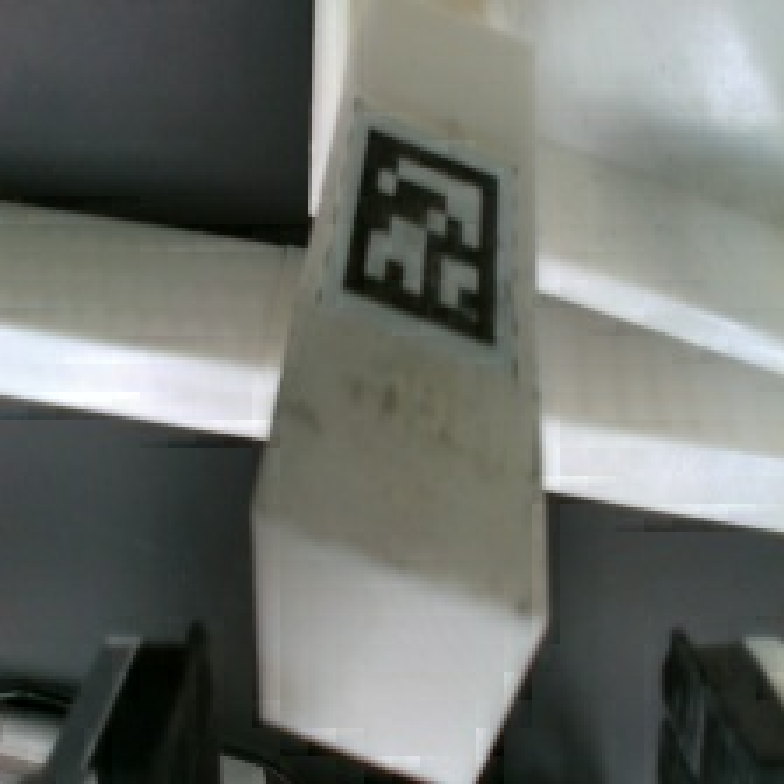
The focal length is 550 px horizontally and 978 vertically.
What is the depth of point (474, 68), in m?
0.09
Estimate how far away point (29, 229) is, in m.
0.17
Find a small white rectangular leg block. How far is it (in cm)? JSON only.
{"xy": [397, 519], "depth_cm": 5.5}
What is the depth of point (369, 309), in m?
0.07
